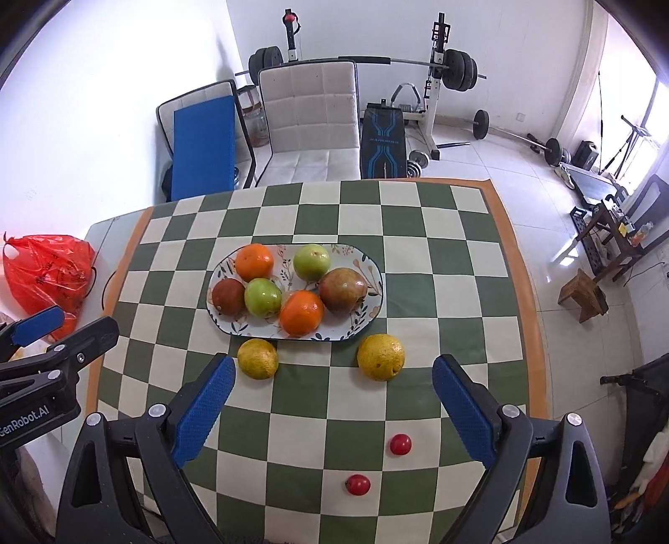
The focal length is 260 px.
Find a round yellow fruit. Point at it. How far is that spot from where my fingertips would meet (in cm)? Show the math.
Where the fingertips would meet: pixel (334, 355), depth: about 12.9 cm
Round yellow fruit: pixel (379, 352), depth: about 29.4 cm
Ahead = object depth - fingertip depth = 29.4 - 12.9 = 16.5 cm
Right of the fingertips: about 5.5 cm
Down from the fingertips: about 4.4 cm
Distance = sqrt(ahead^2 + right^2 + down^2) = sqrt(16.5^2 + 5.5^2 + 4.4^2) = 17.9 cm
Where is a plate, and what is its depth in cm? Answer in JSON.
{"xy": [335, 327], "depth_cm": 35.8}
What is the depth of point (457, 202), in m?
0.465
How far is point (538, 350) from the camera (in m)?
0.317
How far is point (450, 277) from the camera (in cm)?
39.3
